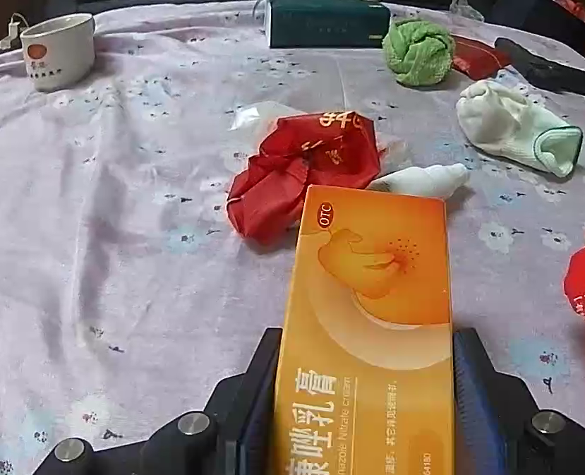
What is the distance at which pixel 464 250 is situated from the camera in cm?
22.2

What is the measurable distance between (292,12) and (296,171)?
331 mm

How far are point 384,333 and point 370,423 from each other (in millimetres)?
25

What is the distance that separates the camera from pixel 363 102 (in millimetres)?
364

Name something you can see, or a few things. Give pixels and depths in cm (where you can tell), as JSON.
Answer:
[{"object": "orange cream box", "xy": [368, 351], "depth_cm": 10.6}, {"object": "white spray bottle", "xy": [424, 181], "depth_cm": 22.5}, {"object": "flowered tablecloth", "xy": [43, 217], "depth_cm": 23.7}, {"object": "crumpled red wrapper", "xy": [304, 174]}]

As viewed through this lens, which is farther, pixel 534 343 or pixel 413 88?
pixel 413 88

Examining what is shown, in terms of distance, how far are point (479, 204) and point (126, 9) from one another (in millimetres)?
670

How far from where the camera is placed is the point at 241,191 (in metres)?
0.22

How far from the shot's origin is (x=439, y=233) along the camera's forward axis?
5.07 inches

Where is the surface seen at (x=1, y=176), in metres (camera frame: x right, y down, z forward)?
(-0.224, -0.043, 0.273)

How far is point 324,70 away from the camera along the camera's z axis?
421mm

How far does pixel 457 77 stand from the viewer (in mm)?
430

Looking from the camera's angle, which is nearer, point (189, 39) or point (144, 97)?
point (144, 97)

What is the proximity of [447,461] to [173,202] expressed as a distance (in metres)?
0.21

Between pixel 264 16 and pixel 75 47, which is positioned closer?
pixel 75 47

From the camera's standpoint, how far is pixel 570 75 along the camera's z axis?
431mm

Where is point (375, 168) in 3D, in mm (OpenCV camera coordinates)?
(38, -32, 196)

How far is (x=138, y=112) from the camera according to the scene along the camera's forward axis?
1.133ft
